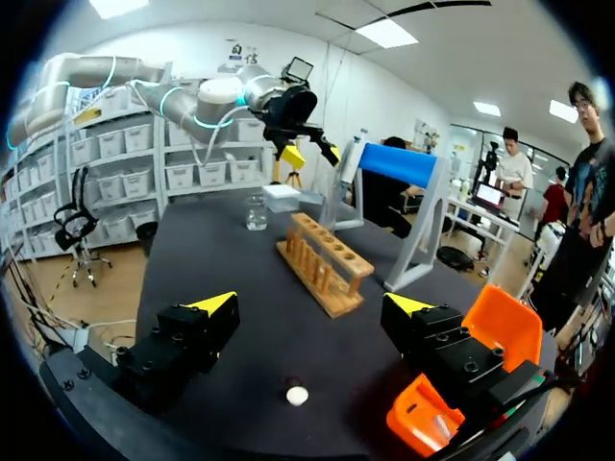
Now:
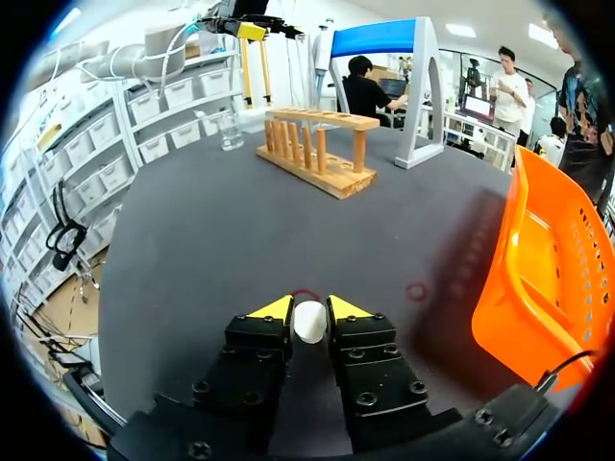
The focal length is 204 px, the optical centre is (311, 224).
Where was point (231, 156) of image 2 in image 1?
[253, 239]
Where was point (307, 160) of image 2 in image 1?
[315, 275]
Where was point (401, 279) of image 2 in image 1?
[352, 383]
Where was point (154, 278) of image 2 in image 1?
hidden
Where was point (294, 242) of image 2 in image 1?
[293, 345]
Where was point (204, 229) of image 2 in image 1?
hidden
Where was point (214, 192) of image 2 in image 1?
[239, 280]
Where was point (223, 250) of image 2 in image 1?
[245, 338]
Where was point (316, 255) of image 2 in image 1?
[305, 358]
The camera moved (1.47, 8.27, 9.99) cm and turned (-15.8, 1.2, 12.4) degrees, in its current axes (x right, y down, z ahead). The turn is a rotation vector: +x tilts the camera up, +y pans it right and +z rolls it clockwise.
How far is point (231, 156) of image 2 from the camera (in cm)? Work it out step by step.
In image 1: (253, 239)
Lens distortion: too large to triangulate
Estimated depth ~ 40.8 cm
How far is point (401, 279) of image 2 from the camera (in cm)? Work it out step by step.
In image 1: (352, 383)
Lens distortion: too large to triangulate
Estimated depth ~ 14.1 cm
